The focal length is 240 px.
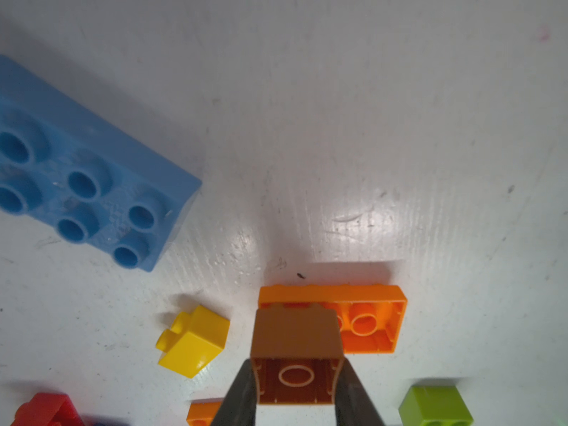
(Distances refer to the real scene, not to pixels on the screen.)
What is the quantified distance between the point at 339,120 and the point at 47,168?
8.8 cm

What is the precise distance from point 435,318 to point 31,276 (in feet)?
0.64

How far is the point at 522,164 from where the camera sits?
0.279ft

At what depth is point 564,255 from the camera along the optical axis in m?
0.10

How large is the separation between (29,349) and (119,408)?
6.9 centimetres

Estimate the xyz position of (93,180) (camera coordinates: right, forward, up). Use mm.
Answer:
(-53, 67, 8)

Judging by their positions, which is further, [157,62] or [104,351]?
[104,351]

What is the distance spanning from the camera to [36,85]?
2.78 inches

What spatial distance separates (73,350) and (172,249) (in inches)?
3.85

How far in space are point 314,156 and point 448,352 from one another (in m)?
0.14

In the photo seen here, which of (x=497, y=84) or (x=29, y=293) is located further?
(x=29, y=293)

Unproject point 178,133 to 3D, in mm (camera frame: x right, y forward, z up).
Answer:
(-35, 80, 24)

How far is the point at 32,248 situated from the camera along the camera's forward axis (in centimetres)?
10.1

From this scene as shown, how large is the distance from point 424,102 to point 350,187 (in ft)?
0.11

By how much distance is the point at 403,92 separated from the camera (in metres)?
0.07

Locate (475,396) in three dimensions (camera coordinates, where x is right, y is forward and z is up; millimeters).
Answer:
(131, 155, -118)

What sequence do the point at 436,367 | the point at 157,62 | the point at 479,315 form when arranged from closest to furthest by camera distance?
the point at 157,62
the point at 479,315
the point at 436,367

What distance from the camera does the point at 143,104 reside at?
77 millimetres

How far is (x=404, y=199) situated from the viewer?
91 mm

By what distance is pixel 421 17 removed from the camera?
2.65 inches

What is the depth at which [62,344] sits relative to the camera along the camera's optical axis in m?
0.13

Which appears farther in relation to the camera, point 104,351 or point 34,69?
point 104,351

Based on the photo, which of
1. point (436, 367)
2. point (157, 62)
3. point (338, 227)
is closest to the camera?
point (157, 62)
